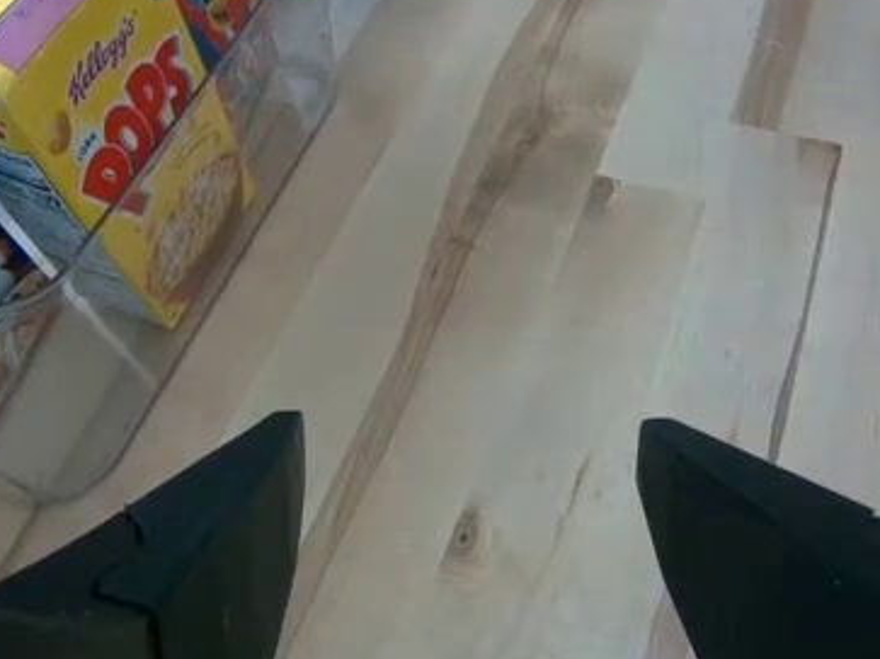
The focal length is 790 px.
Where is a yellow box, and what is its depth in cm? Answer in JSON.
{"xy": [47, 69], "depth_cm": 20.9}
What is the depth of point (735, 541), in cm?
8.1
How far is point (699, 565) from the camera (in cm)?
8.9
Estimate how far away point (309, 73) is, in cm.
36.6
